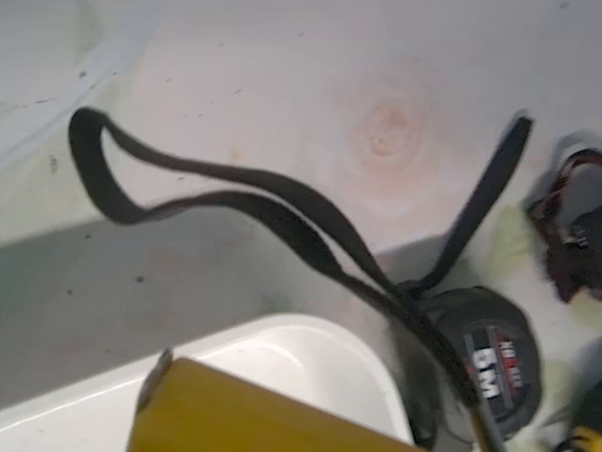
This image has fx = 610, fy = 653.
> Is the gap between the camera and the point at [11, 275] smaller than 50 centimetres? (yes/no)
Yes
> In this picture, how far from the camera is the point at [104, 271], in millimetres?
About 277 millimetres.
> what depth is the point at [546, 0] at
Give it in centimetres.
Close to 35.7 centimetres.
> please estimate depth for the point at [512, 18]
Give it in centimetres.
I'd estimate 34.9 centimetres.
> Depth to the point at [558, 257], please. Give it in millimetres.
337 millimetres.
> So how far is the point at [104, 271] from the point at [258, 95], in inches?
~4.2 inches
